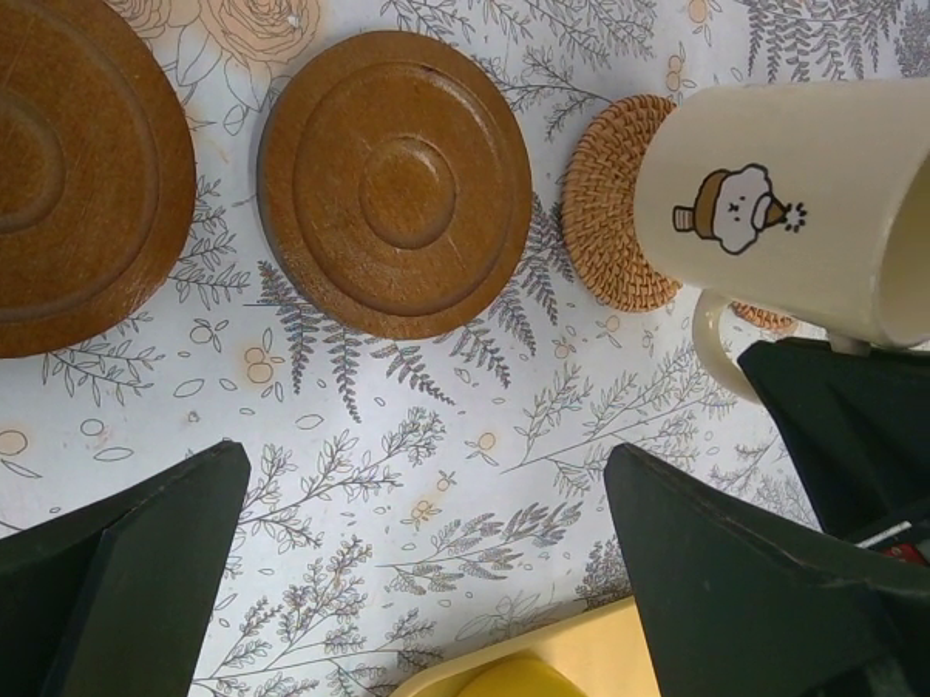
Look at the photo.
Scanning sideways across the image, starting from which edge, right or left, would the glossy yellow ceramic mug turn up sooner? right
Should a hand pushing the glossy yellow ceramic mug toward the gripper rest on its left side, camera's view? no
